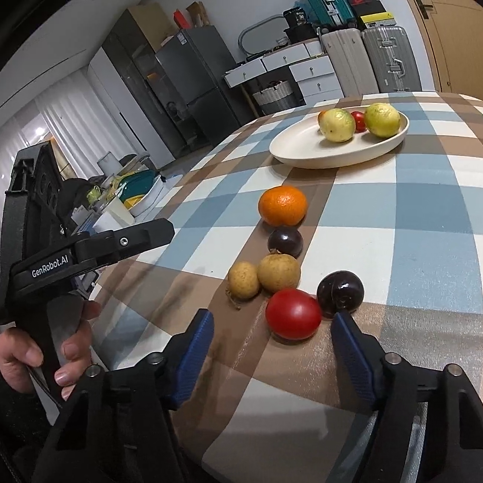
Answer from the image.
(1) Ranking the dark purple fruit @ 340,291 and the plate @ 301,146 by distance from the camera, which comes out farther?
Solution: The plate is further.
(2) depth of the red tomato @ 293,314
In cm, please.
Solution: I'd say 11.6 cm.
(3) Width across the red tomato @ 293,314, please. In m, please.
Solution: Just about 0.031 m.
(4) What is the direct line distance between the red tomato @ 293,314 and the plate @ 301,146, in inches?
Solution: I get 11.0 in.
